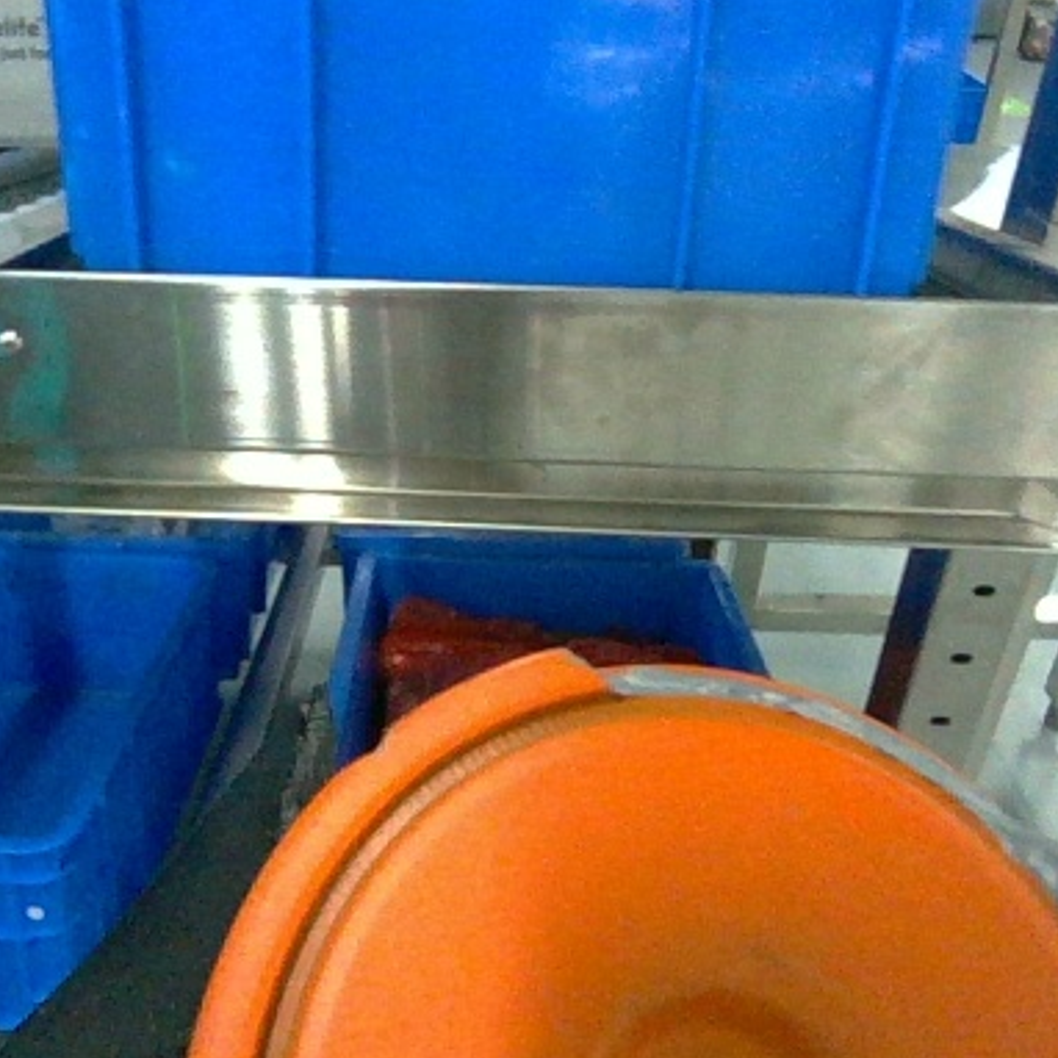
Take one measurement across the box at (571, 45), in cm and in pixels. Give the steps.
Real size ≈ 31.8 cm
Edges: (54, 45), (965, 45)
Size in pixels = 965 − 54 = 911 px
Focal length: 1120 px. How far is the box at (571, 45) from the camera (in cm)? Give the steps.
Distance = focal length × real size / size in pixels = 1120 × 31.8 / 911 = 39.1 cm
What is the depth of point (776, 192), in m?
0.398
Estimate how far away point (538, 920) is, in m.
0.076
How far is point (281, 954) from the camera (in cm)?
7.1
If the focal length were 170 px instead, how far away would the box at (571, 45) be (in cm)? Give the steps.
Distance = focal length × real size / size in pixels = 170 × 31.8 / 911 = 5.9 cm
